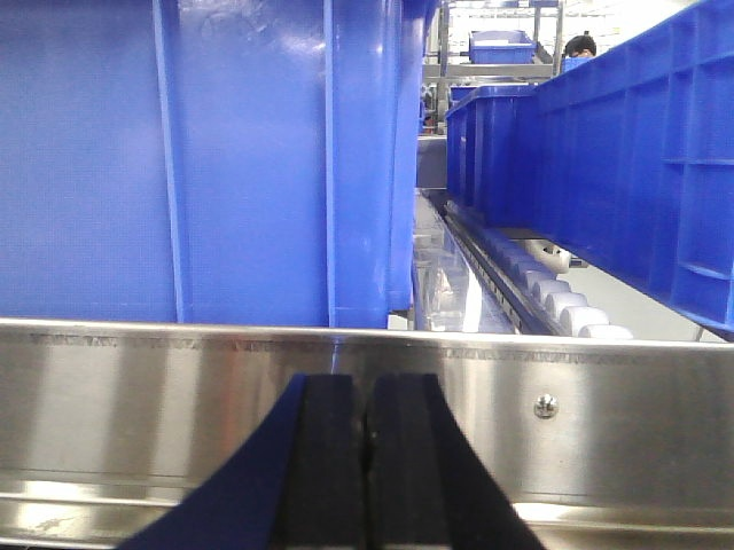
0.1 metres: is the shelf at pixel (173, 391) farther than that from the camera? Yes.
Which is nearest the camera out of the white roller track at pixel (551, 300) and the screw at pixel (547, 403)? screw
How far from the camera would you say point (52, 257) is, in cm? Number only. 25.0
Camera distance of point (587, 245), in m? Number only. 0.455
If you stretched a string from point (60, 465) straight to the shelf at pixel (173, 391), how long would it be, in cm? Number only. 5.7
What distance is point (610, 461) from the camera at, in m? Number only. 0.223
